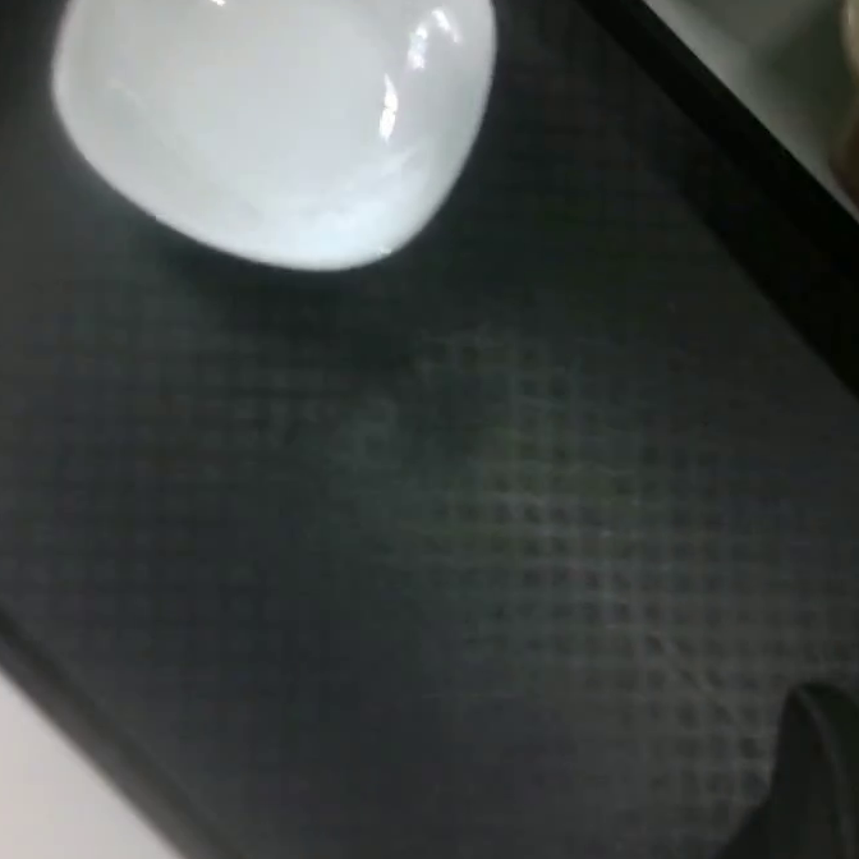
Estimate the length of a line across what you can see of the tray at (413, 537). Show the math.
Real size ≈ 30.1 cm
Opposite edges: (33, 696), (688, 55)
Size in pixels = √((688 - 33)² + (696 - 55)²) = 916 px
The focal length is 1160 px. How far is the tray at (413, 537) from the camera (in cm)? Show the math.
Distance = focal length × real size / size in pixels = 1160 × 30.1 / 916 = 38.1 cm
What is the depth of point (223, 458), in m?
0.371
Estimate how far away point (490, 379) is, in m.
0.387
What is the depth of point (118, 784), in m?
0.350
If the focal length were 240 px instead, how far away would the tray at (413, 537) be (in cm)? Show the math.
Distance = focal length × real size / size in pixels = 240 × 30.1 / 916 = 7.9 cm
